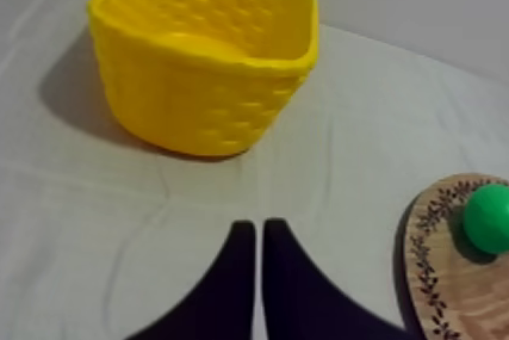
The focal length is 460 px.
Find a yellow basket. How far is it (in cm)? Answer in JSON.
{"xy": [204, 20], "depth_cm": 52.6}
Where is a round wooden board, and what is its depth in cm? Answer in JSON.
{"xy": [496, 322], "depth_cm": 34.8}
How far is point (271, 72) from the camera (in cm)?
33.2
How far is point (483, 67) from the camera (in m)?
0.730
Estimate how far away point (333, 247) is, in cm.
37.3
